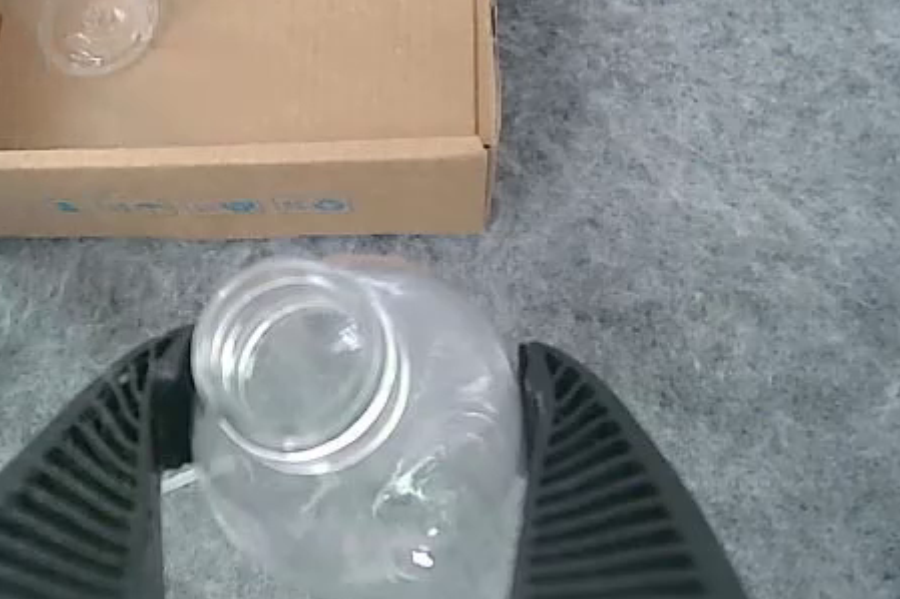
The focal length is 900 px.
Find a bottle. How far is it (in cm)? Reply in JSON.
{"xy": [359, 425], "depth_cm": 12.0}
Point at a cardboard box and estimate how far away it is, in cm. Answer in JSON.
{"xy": [313, 95], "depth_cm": 34.4}
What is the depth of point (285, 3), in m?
0.363
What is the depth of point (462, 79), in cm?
33.8
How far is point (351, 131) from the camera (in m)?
0.334
